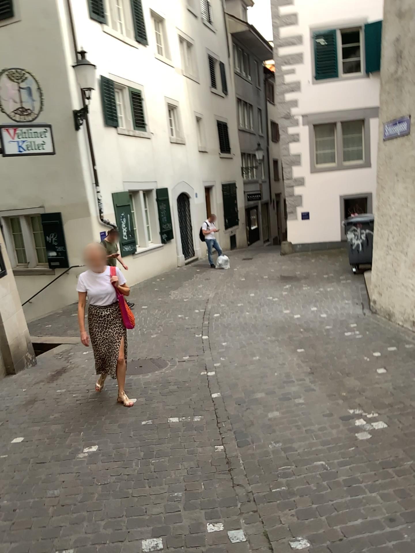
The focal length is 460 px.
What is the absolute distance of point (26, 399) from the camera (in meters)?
4.86

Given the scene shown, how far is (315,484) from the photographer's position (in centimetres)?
276

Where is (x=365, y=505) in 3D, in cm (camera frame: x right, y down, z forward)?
(85, 124, 249)

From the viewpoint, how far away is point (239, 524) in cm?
247

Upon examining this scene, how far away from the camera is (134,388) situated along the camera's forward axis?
191 inches

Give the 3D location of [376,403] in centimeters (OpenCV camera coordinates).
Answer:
(138, 106, 380)

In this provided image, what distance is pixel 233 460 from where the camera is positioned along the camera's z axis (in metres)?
3.19

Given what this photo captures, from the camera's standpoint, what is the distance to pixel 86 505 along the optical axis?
2758mm

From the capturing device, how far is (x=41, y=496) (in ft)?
9.51

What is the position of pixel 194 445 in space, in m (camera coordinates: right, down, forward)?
(-0.10, 1.29, 3.49)

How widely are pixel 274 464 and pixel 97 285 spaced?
2.38 m

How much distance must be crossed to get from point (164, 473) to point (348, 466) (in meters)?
1.19

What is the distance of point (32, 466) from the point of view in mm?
3330

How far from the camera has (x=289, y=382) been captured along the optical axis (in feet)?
15.1
